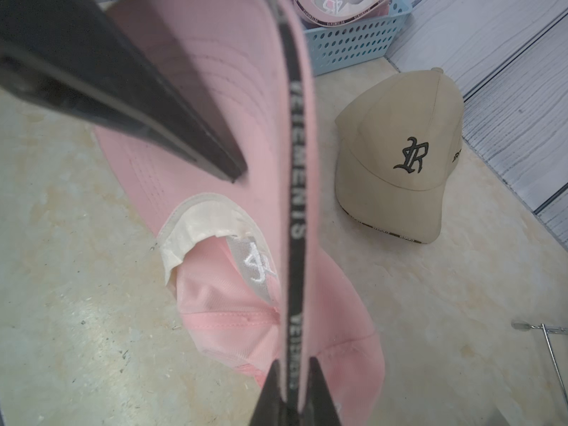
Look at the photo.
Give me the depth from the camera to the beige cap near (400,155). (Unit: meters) I'd estimate 0.311m.
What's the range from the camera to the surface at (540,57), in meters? 0.340m or so.
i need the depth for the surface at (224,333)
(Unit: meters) Somewhere near 0.175m.
